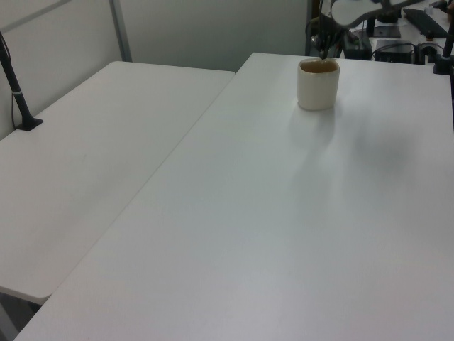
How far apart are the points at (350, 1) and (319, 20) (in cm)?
22.9
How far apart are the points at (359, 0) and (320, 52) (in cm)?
34.8
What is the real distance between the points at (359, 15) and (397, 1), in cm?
9.9
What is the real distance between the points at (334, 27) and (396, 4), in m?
0.285
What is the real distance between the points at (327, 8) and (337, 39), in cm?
16.2
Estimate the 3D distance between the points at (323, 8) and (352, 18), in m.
0.176
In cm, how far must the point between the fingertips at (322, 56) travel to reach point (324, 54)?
2.3
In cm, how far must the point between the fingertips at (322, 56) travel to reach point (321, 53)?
2.7
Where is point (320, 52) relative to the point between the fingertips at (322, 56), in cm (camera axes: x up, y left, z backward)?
0.5, 1.2, 2.4
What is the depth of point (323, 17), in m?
1.252
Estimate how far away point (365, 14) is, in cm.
104.0
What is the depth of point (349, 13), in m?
1.057
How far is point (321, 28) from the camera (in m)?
1.274
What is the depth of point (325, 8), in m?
1.207
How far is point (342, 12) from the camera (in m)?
1.065
